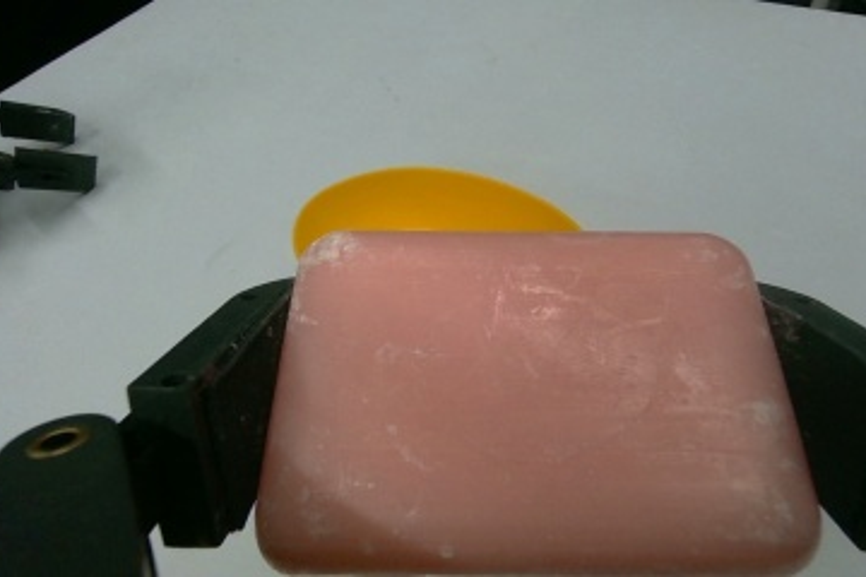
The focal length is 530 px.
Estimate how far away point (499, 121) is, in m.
0.316
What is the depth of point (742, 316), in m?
0.079
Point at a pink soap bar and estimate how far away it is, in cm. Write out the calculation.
Pixel: (535, 424)
Edge pixels: (275, 403), (790, 403)
Span in the image = 790 − 275 = 515 px
True span ≈ 7.3 cm
Depth = focal length × true span / span in the image = 530 × 7.3 / 515 = 7.5 cm
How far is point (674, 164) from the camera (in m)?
0.274
